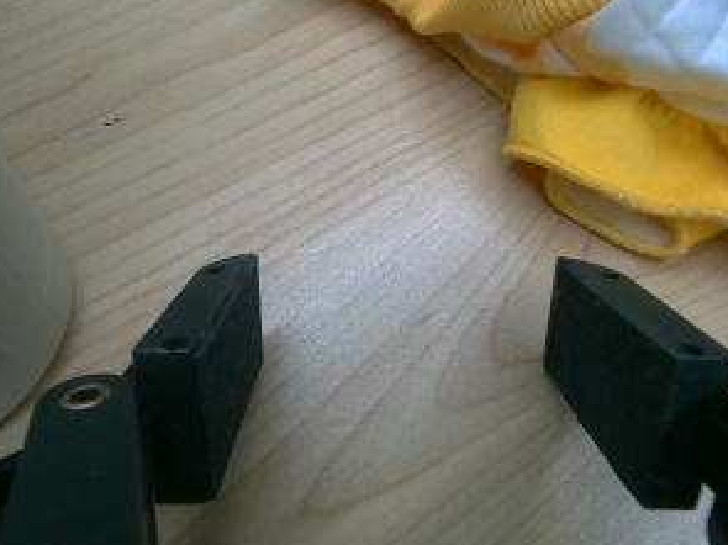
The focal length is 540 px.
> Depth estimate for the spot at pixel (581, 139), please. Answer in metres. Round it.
0.12 m
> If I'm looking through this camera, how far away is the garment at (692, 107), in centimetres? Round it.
12 cm
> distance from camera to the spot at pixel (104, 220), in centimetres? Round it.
12 cm
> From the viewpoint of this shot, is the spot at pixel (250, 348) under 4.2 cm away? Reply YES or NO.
NO
